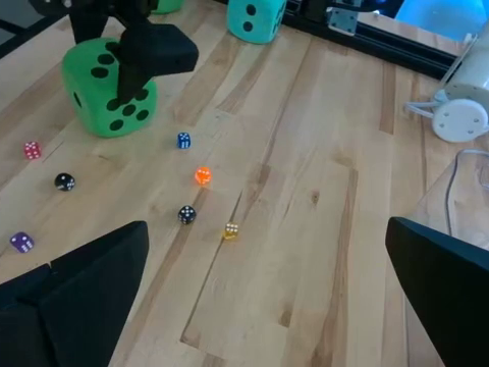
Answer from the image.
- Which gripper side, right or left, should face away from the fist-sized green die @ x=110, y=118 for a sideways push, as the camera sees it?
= right
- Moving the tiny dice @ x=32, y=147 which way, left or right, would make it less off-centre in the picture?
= right
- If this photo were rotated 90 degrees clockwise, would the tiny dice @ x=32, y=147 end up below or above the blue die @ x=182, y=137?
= above
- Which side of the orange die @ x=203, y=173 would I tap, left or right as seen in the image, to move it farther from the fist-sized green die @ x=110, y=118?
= left
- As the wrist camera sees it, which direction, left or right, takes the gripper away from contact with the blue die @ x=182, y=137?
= right
